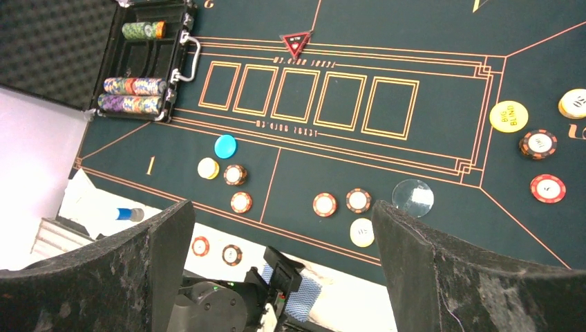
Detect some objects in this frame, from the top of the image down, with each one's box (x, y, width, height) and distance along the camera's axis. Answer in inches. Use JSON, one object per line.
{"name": "red triangular marker", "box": [280, 31, 32, 29], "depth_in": 24.1}
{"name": "yellow poker chip", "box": [489, 101, 40, 32], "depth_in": 18.3}
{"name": "blue round chip", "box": [214, 135, 23, 24], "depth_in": 24.4}
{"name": "yellow poker chip", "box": [198, 158, 22, 22], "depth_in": 24.2}
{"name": "red poker chip", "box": [531, 174, 36, 29], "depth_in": 17.0}
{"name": "clear round disc", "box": [392, 179, 42, 39], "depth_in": 19.3}
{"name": "red poker chip", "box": [313, 192, 24, 25], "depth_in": 20.5}
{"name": "yellow poker chip", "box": [350, 218, 25, 30], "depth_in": 19.3}
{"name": "red poker chip", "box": [191, 237, 19, 20], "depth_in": 23.7}
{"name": "black poker chip", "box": [223, 244, 20, 22], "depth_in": 22.6}

